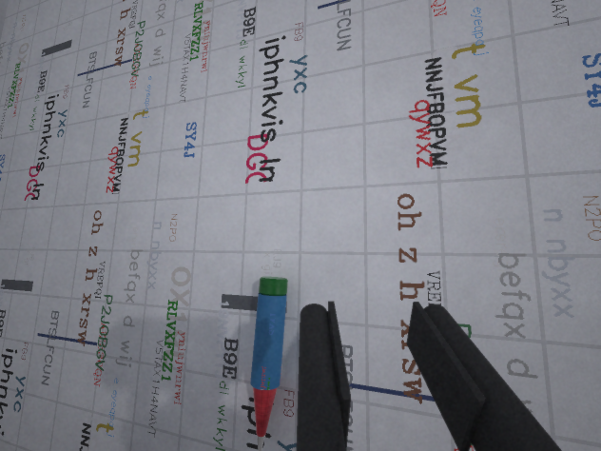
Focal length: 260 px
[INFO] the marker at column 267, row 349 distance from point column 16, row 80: 44.6 cm.
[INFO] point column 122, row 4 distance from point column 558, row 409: 47.9 cm.
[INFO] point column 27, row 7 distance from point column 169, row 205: 37.8 cm.
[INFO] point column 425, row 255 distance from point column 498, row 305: 4.4 cm.
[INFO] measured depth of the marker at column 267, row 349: 15.9 cm.
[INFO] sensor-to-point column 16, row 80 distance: 32.2 cm.
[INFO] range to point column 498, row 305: 14.1 cm.
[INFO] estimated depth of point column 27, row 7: 33.9 cm.
